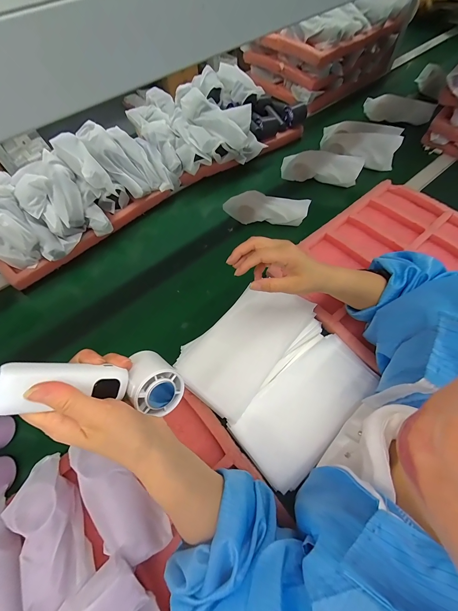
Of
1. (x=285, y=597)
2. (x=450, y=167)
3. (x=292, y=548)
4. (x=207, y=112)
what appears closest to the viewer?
(x=285, y=597)

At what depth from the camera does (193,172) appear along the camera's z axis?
686 mm

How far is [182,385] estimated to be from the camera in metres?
0.28

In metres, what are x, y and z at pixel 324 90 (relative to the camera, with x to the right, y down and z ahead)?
(0.312, -0.699, 0.852)

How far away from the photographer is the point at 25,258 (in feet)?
1.85

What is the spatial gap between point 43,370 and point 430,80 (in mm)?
1515

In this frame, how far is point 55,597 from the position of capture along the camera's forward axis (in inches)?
12.03

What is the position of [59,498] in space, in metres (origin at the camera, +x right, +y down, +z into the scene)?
(-0.222, 0.253, 0.344)

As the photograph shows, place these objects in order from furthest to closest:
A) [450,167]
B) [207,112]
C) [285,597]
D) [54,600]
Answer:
[450,167] > [207,112] > [54,600] > [285,597]

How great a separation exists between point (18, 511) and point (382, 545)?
415 mm

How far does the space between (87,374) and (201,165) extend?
0.64 m

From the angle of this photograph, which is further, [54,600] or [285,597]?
[54,600]

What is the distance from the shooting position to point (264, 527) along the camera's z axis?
0.900ft

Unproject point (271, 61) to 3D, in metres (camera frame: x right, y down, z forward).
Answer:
(0.136, -0.784, 0.844)

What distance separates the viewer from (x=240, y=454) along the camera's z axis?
39.3cm

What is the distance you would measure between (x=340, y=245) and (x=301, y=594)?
21.47 inches

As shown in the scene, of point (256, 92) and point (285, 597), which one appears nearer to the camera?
point (285, 597)

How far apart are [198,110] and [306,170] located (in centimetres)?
31.6

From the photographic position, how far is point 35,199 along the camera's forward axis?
56.3cm

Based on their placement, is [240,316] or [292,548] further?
[240,316]

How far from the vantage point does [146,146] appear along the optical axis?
2.256 feet

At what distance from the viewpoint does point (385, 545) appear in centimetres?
17.0

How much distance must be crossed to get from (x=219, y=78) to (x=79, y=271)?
699 millimetres
